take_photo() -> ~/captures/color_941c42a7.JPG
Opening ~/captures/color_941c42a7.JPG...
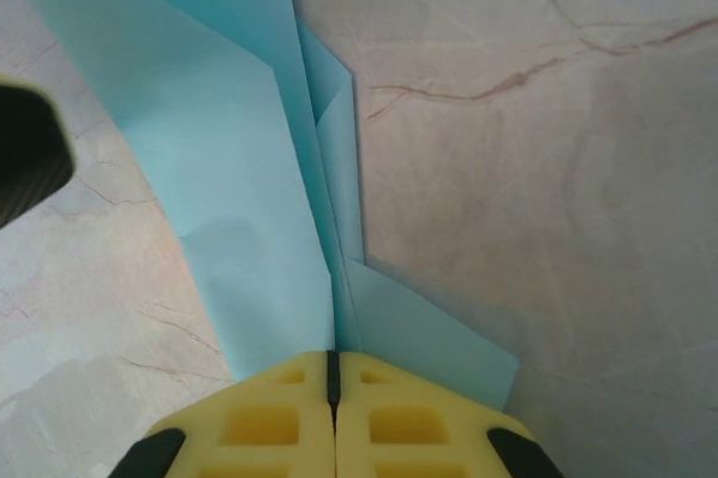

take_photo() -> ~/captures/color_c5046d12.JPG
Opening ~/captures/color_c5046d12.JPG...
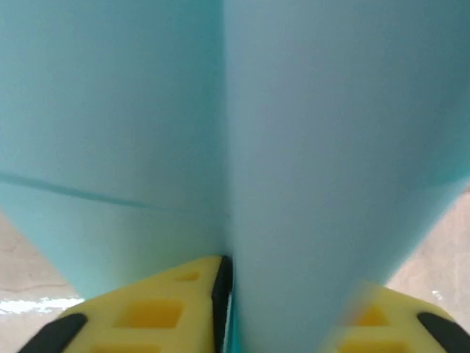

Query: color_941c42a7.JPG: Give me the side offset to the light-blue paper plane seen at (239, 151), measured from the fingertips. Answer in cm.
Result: Around 2.0cm left.
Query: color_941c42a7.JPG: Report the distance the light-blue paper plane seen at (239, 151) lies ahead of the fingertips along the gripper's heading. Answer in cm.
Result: Around 2.3cm to go.
